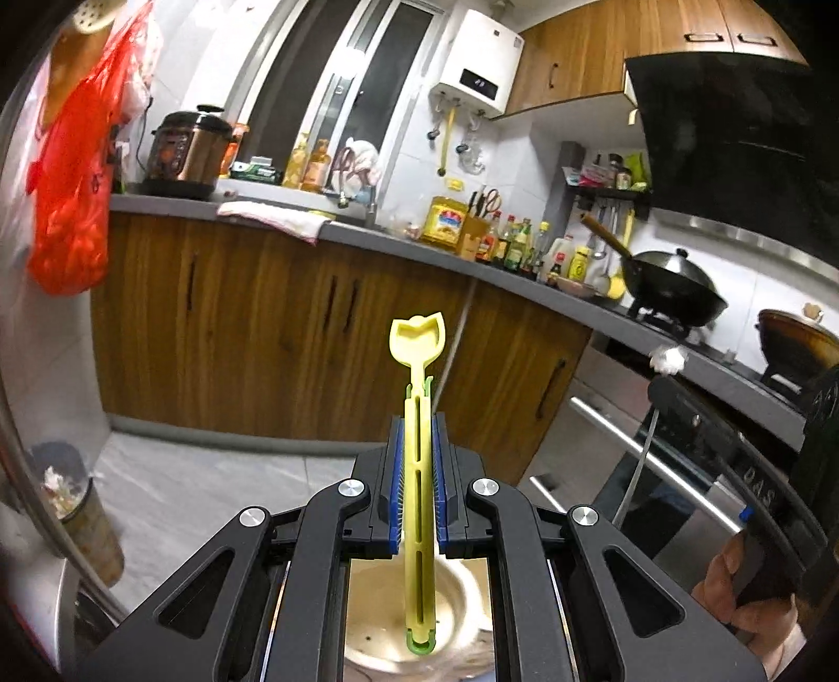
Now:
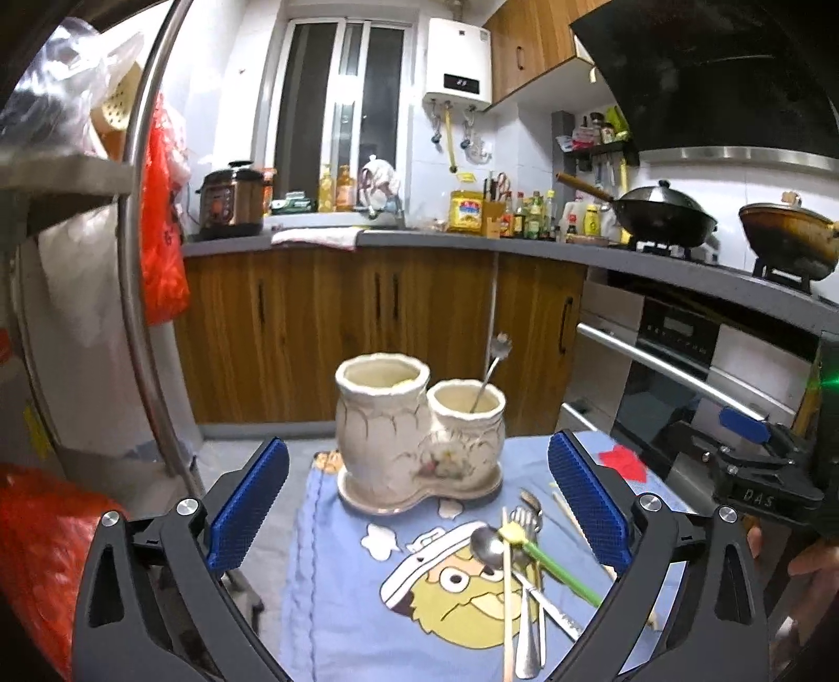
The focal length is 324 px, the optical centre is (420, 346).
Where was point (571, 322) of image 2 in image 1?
[558, 386]
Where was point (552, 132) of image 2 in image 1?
[558, 161]
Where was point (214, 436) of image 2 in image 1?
[123, 428]
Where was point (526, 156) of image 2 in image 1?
[524, 177]
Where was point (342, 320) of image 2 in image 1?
[281, 324]
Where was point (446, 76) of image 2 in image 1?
[465, 72]
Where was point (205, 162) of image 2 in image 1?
[178, 102]
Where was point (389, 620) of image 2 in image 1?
out of view
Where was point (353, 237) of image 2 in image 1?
[316, 227]
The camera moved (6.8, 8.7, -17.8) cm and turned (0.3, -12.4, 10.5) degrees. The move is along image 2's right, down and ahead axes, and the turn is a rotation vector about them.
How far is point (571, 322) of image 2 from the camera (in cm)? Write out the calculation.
Match in image 1: (558, 386)
Lens distortion: too large to triangulate
Depth: about 78.3 cm
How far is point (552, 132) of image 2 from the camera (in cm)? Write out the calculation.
Match in image 1: (558, 161)
Lens distortion: too large to triangulate
Depth: about 132.5 cm
